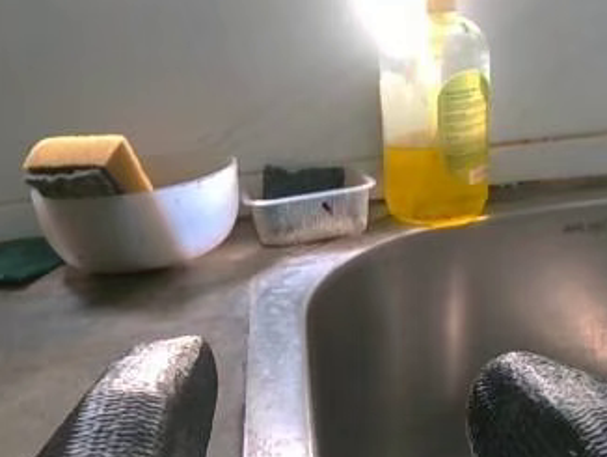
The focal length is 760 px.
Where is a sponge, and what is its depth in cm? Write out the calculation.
Location: (60, 163)
Opposite edges: (25, 169), (138, 161)
Apparent size = sqrt((138 - 25)^2 + (169 - 161)^2) = 113 px
Real size: about 7.2 cm
Distance = focal length * real size / apparent size = 760 * 7.2 / 113 = 48.4 cm
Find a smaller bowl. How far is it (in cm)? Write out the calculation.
Location: (140, 230)
Opposite edges: (48, 237), (238, 208)
Apparent size = sqrt((238 - 48)^2 + (237 - 208)^2) = 192 px
Real size: about 12.4 cm
Distance = focal length * real size / apparent size = 760 * 12.4 / 192 = 49.1 cm
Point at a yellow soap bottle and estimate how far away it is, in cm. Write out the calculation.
Location: (432, 84)
Opposite edges: (380, 80), (488, 80)
Apparent size = 488 - 380 = 108 px
Real size: about 7.1 cm
Distance = focal length * real size / apparent size = 760 * 7.1 / 108 = 50.0 cm
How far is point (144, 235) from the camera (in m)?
0.47
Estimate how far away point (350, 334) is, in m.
0.46
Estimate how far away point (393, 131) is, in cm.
51.9
